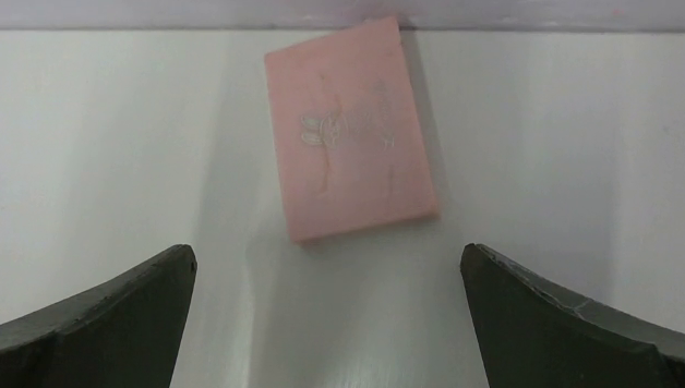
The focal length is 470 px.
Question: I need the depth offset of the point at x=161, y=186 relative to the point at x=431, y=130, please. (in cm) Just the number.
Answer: 2.5

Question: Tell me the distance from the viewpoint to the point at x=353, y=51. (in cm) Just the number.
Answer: 17.2

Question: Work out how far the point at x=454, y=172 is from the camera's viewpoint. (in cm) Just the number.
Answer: 16.3

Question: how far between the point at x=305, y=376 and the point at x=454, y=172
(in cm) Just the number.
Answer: 8.7

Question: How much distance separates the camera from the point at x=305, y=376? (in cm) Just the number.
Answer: 16.2

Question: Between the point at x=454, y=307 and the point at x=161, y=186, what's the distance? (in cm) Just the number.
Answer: 12.5

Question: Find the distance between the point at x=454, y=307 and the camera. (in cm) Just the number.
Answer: 15.4

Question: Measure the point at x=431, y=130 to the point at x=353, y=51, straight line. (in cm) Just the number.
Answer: 4.0

